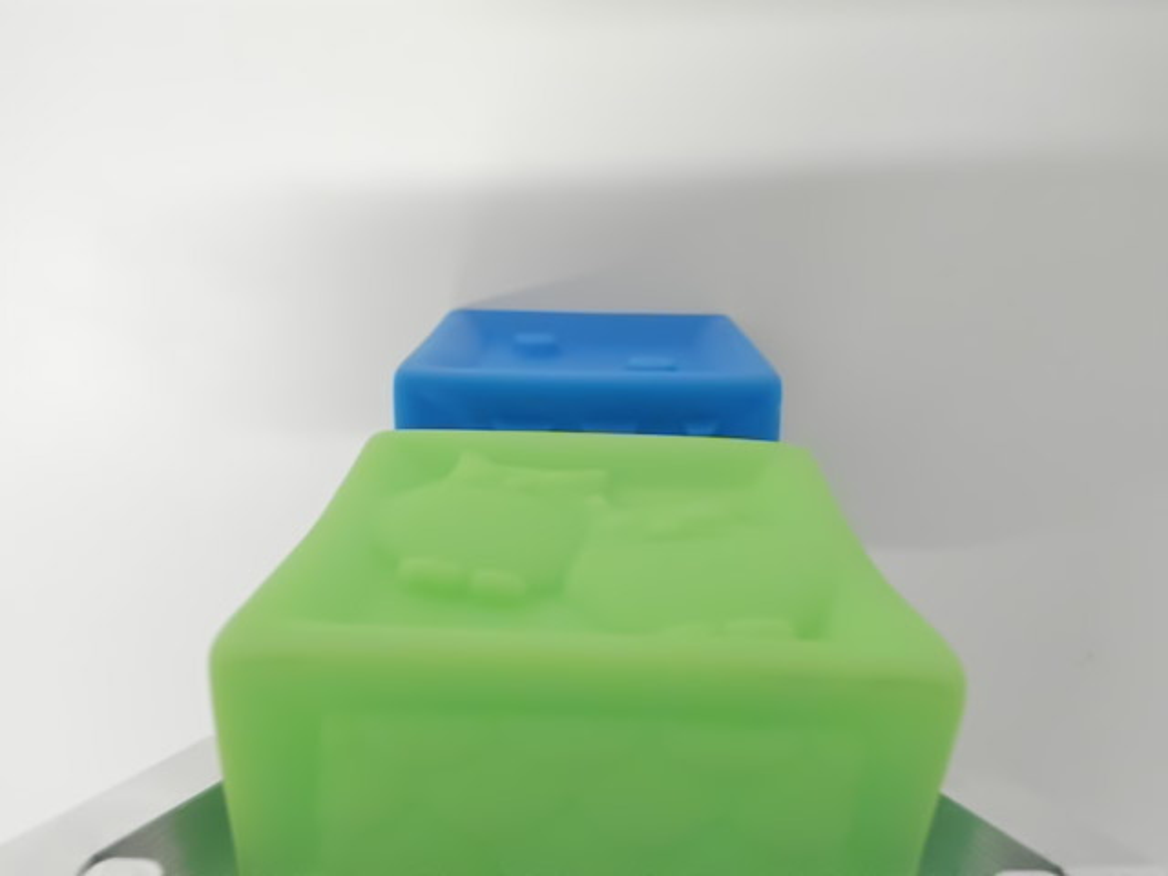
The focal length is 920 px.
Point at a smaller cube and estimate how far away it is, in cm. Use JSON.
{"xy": [588, 376], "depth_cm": 12.7}
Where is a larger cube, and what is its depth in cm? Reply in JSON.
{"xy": [584, 676], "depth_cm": 7.0}
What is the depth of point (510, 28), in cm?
16.1
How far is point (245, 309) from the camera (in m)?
0.18
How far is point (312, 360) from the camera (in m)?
0.18
